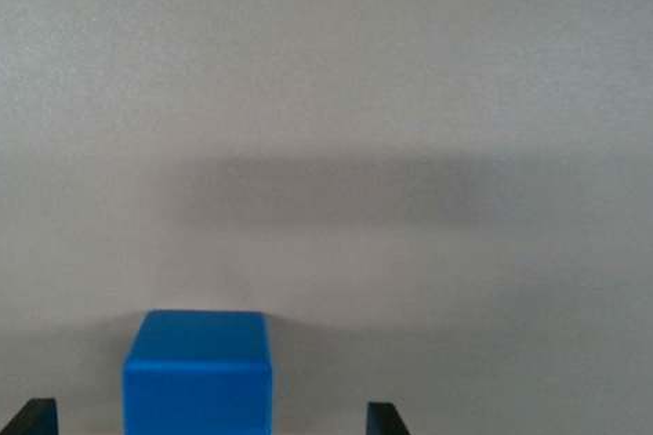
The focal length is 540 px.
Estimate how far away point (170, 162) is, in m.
0.210
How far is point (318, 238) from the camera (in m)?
0.217
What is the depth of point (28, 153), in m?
0.208
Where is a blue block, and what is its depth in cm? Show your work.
Position in the image: (196, 377)
Edges: (123, 401), (271, 401)
Span in pixels = 271 - 123 = 148 px
Actual span: about 4.9 cm
Depth = focal length * actual span / span in pixels = 540 * 4.9 / 148 = 17.9 cm
